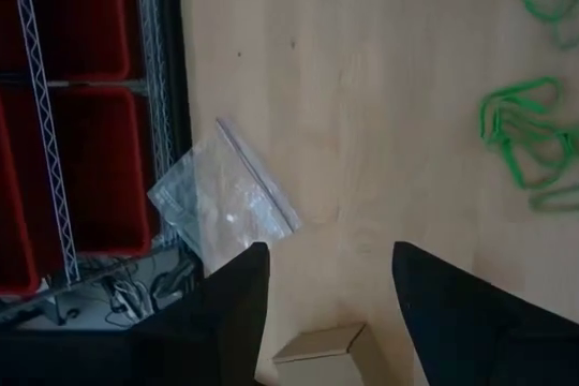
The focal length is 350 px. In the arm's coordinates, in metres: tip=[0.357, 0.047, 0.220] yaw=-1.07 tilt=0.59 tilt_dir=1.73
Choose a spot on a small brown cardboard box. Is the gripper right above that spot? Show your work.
Small brown cardboard box: at (329, 357)
Where the gripper would land: (457, 183)
Offset right in the picture ≈ -0.099 m
Offset up in the picture ≈ -0.174 m
Picture right, in the arm's axes = (cos(yaw), sin(yaw)) = (cos(-1.07), sin(-1.07)) = (0.480, -0.877)
Picture up, in the arm's axes = (-sin(yaw), cos(yaw)) = (0.877, 0.480)
Move = offset right × picture right + offset up × picture up = -0.099 × (0.480, -0.877) + (-0.174) × (0.877, 0.480) = (-0.200, 0.003) m
New position = tip + move = (0.357, 0.047) + (-0.200, 0.003) = (0.157, 0.050) m
Length of the move = √((-0.200)² + 0.003²) = 0.200 m
Lined up (within 0.02 m)? 0.200 ≥ 0.02, so no
